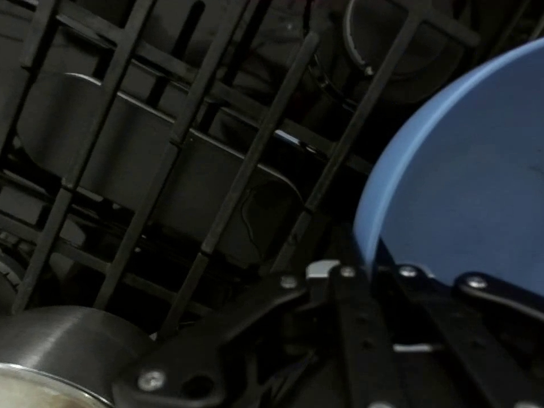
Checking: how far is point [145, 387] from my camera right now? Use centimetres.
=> About 8.3 centimetres
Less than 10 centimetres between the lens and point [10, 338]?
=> No
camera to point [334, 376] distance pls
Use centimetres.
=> About 8.7 centimetres
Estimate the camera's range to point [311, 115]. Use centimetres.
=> About 31.8 centimetres
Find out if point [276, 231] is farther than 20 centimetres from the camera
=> Yes
